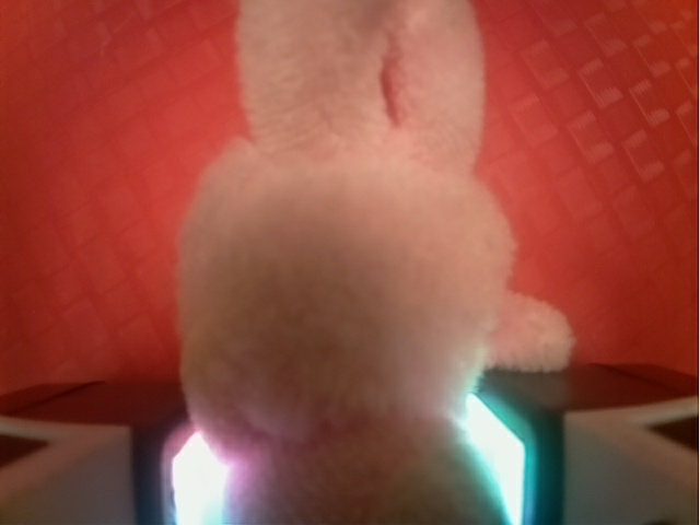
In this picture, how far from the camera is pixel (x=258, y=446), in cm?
Around 6.0 centimetres
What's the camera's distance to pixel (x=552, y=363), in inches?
Around 2.4 inches
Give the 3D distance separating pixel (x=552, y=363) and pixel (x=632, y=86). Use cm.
Around 6.3 centimetres
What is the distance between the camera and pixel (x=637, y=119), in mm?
Around 71 millimetres
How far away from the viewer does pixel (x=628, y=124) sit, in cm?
Around 7.1 centimetres
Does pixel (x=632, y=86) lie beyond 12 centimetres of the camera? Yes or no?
No
